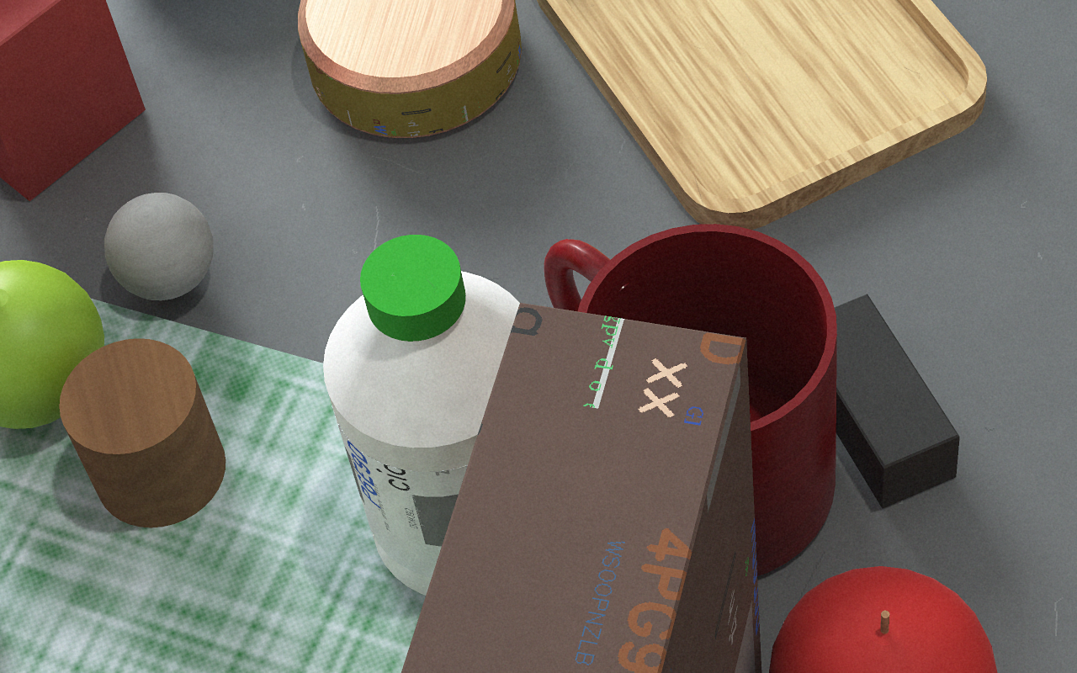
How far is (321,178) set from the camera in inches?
35.57

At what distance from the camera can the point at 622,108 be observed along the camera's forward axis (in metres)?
0.897

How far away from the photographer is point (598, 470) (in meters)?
0.581

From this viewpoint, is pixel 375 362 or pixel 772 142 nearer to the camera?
pixel 375 362

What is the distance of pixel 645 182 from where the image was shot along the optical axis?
0.887m

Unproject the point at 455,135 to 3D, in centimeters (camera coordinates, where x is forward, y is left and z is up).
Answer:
(90.9, 3.2, 7.8)

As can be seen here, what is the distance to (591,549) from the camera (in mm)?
568

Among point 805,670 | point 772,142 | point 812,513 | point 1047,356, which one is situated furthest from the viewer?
point 772,142

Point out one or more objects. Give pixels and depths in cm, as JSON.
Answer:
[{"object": "bottle", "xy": [415, 391], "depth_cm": 70.2}, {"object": "ball", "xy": [158, 246], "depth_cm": 84.3}]

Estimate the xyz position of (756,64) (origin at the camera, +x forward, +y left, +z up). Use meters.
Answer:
(0.911, -0.085, 0.106)

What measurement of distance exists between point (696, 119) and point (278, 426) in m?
0.202

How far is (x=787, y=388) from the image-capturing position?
0.809 metres

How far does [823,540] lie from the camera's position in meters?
0.791

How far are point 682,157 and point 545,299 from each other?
0.080 meters

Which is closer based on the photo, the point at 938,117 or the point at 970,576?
the point at 970,576

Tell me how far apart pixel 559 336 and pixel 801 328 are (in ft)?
0.600

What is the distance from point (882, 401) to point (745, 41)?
0.193 metres

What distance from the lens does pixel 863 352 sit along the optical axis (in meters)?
0.800
